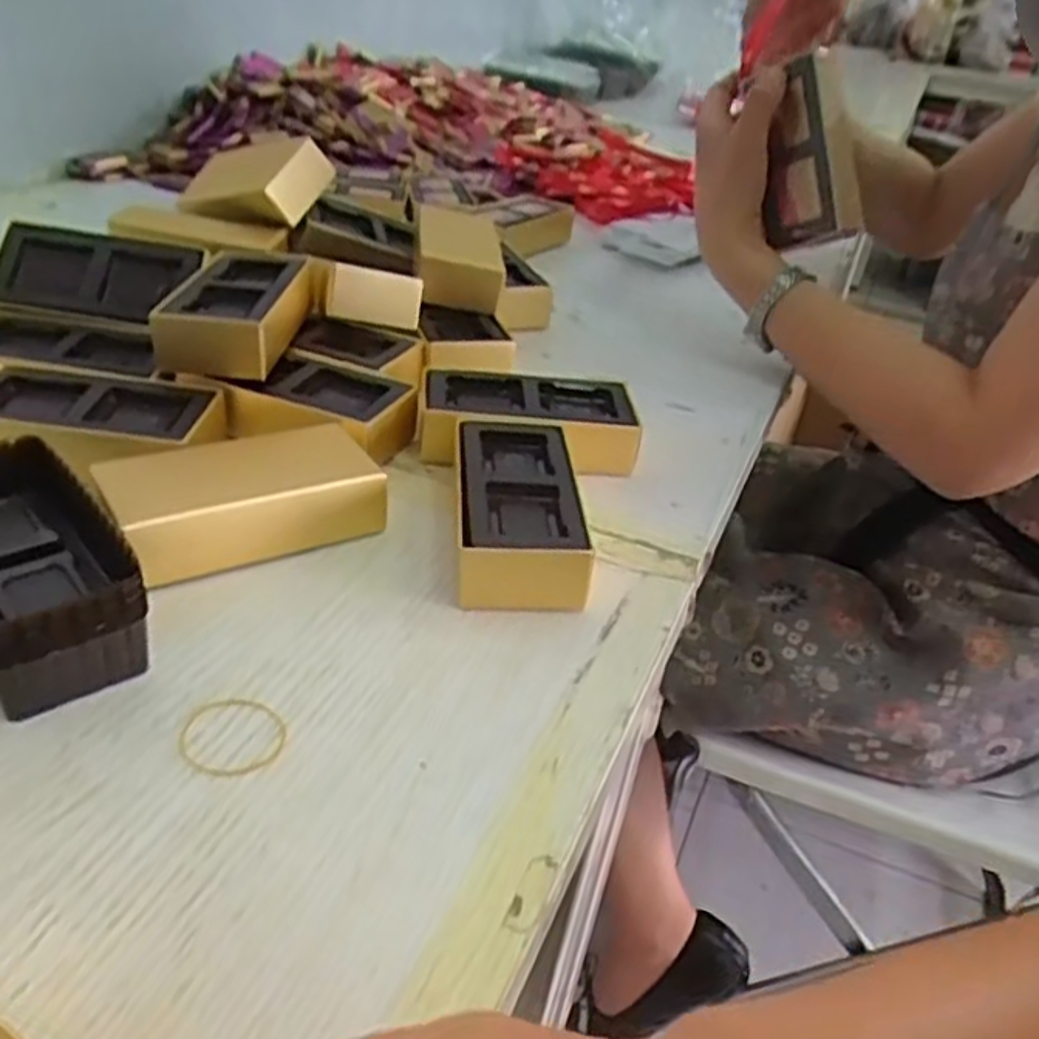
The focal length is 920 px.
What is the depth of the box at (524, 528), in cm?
42.4
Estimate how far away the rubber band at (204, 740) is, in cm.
31.5
